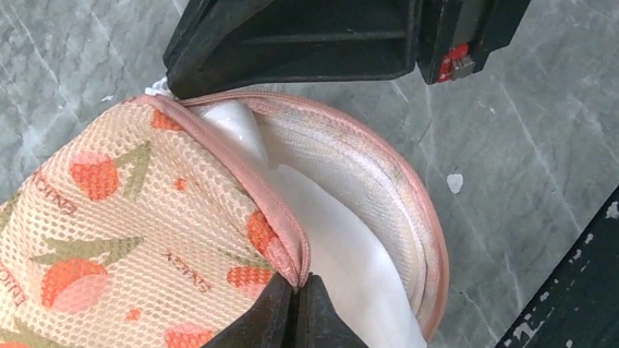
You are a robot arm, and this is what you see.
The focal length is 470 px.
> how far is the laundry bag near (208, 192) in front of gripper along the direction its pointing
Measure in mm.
Around 30 mm to go.
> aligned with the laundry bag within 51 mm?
yep
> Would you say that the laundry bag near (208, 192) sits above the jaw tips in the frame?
Yep.
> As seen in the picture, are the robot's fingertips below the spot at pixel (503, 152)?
Yep.
